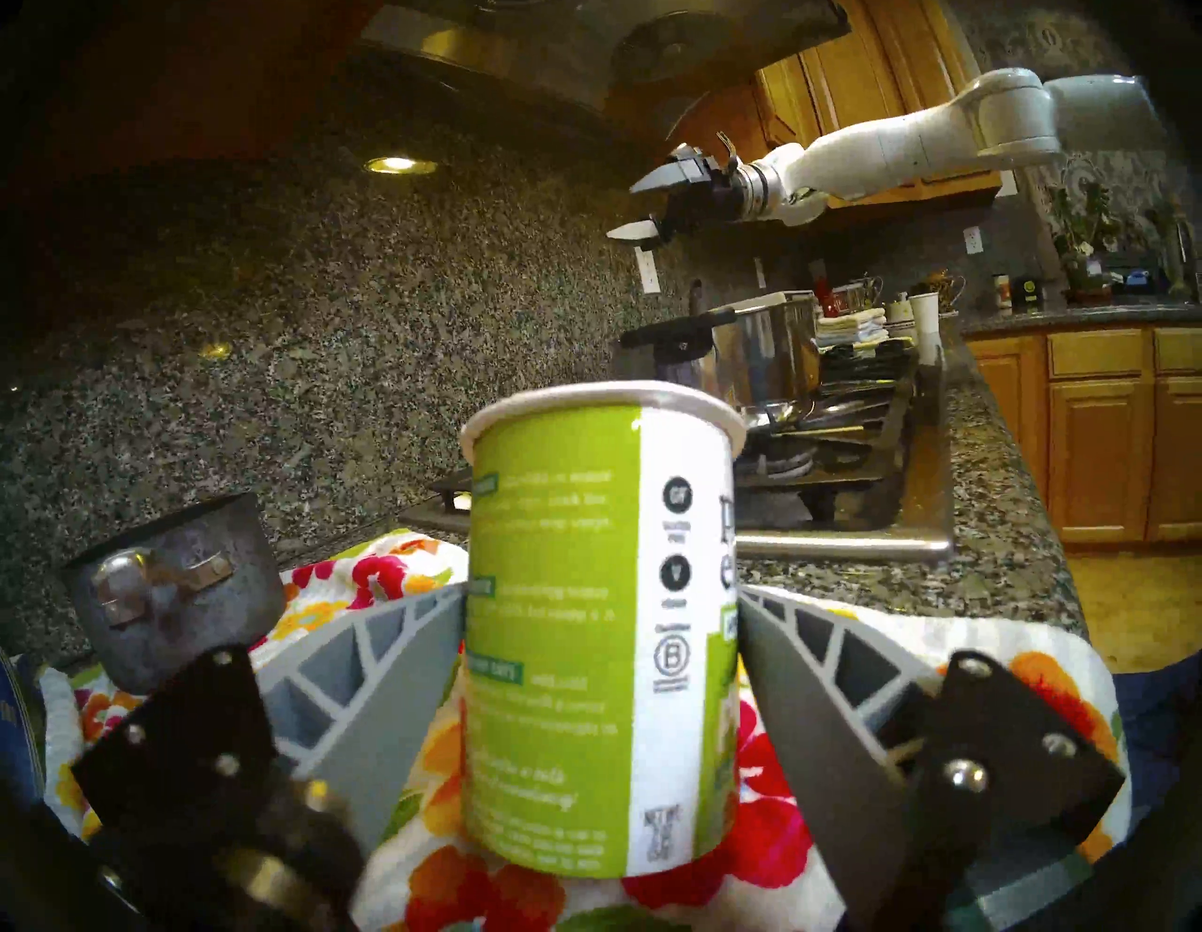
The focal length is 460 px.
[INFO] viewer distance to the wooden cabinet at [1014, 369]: 1265 mm
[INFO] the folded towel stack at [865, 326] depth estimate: 1158 mm
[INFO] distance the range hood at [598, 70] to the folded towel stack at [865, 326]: 897 mm
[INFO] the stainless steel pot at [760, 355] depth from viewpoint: 368 mm
